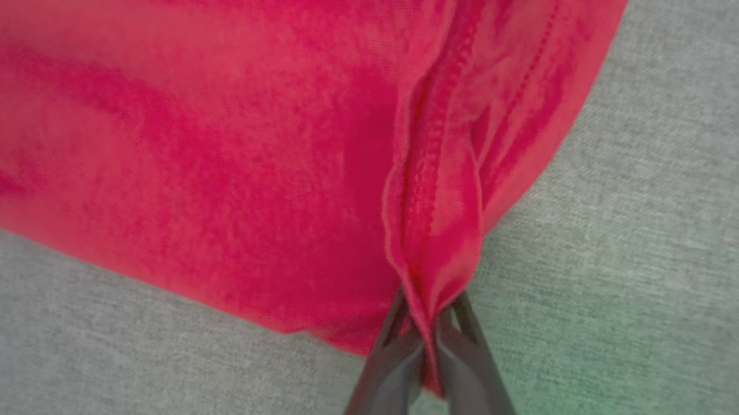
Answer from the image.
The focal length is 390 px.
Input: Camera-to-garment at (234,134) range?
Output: approx. 4.1 in
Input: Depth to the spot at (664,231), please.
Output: approx. 3.5 in
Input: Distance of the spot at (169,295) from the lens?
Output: approx. 4.5 in
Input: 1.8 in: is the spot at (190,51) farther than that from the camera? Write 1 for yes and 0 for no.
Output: 1
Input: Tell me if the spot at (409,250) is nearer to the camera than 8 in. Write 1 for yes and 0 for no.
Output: 1
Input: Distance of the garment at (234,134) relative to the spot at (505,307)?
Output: approx. 3.3 in
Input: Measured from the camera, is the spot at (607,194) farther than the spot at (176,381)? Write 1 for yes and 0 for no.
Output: 0
